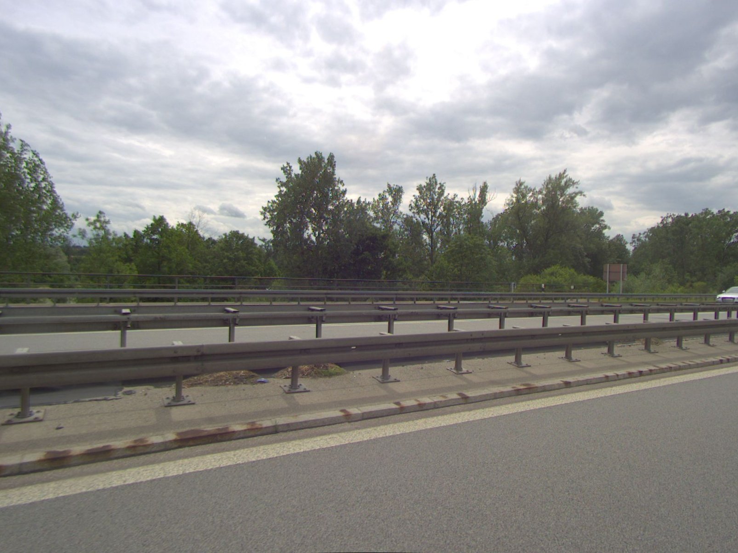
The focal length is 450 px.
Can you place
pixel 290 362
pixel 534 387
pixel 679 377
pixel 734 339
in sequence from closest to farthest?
pixel 290 362 < pixel 534 387 < pixel 679 377 < pixel 734 339

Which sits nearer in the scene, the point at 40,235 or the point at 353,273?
the point at 40,235

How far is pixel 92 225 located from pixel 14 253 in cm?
1263

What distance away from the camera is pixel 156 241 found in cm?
7122

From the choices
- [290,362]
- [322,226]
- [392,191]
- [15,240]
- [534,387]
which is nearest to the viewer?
[290,362]

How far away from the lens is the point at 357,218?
2191 inches

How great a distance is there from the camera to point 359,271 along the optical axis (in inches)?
2335

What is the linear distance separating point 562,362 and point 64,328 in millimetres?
7540

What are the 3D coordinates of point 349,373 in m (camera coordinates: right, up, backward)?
(-0.27, -1.30, -6.35)

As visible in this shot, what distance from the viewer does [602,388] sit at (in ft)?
22.2

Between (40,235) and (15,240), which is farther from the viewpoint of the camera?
(40,235)

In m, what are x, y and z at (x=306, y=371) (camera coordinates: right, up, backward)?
(-0.84, -1.23, -6.13)

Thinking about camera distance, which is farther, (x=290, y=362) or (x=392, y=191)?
(x=392, y=191)

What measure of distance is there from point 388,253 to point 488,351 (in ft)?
171

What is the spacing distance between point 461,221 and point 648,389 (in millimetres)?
69824

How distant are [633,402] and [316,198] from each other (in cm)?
4821

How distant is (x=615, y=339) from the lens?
1012cm

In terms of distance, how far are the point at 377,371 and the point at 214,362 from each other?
7.74ft

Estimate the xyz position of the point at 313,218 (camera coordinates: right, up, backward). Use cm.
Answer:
(-670, 682, -5512)

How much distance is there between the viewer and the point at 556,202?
70.2 meters

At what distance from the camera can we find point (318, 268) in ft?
178

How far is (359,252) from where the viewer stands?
56.3 metres

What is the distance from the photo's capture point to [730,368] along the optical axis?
8553 mm
